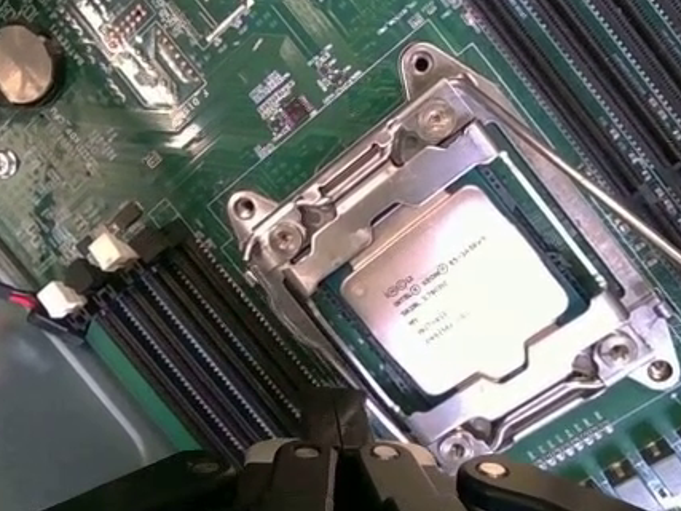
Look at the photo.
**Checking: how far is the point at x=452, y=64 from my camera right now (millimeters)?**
146mm.

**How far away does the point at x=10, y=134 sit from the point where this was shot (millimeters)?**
162mm.

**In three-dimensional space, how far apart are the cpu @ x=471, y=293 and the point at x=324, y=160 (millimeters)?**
48mm.

